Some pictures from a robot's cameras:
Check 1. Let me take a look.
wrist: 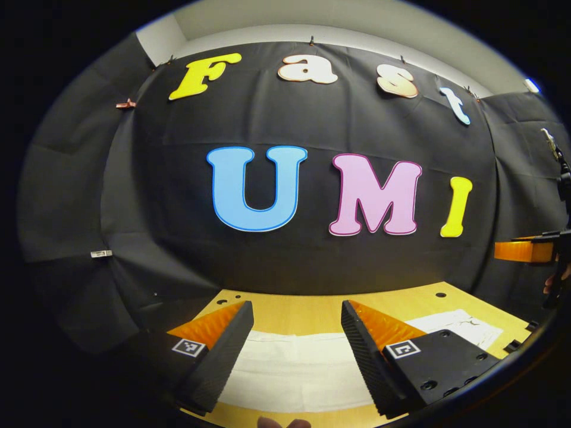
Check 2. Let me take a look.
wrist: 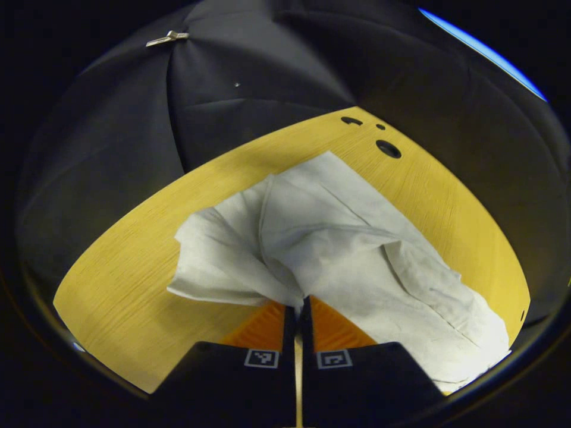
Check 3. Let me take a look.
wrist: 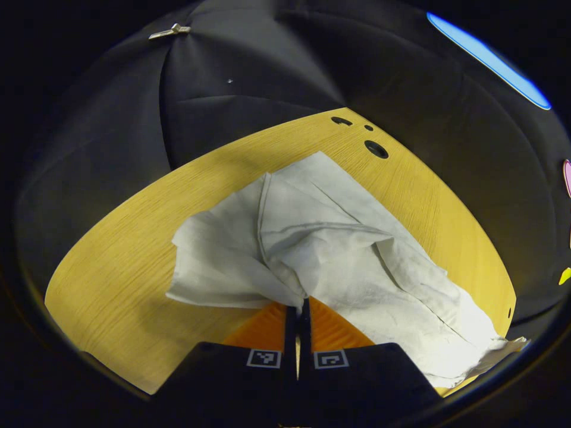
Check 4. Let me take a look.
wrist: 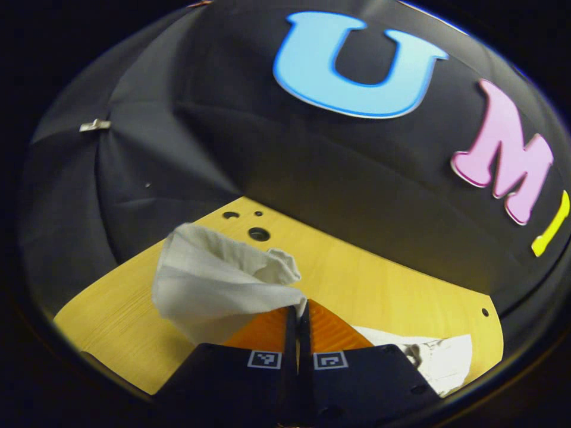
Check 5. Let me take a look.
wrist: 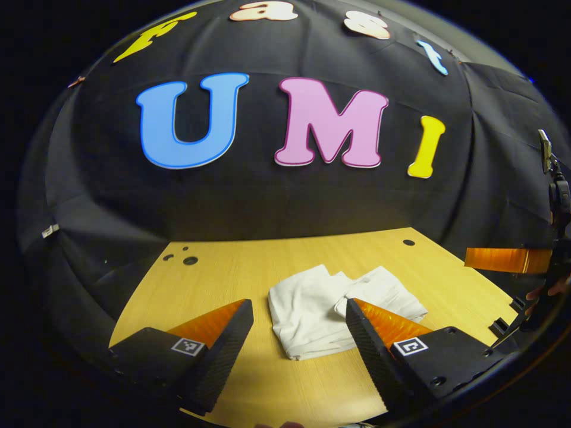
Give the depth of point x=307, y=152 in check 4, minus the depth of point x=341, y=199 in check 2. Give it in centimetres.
18.8 centimetres
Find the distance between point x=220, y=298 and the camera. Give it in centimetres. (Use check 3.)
12.5 centimetres
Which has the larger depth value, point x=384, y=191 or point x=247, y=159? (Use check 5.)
point x=384, y=191
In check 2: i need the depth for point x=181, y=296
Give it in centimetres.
12.4 centimetres
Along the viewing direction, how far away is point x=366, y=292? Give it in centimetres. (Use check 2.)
13.9 centimetres
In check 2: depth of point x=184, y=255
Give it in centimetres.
13.4 centimetres
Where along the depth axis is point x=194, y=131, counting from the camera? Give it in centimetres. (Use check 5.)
43.6 centimetres
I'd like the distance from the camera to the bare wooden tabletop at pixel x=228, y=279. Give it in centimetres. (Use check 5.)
49.1 centimetres
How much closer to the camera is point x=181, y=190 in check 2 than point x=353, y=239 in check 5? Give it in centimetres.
53.3 centimetres
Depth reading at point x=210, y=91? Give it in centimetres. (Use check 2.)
38.5 centimetres
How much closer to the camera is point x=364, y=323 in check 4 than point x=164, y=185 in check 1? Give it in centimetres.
35.8 centimetres
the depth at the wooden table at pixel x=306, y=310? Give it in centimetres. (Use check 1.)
62.9 centimetres
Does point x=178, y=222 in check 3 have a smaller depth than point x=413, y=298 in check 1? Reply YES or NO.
YES
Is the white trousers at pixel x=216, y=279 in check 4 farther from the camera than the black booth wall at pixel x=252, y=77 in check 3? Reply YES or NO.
NO
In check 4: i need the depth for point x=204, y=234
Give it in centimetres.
14.4 centimetres
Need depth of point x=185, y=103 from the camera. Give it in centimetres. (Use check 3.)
37.8 centimetres
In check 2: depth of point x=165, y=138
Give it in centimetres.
41.6 centimetres
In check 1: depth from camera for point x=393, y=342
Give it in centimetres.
6.9 centimetres
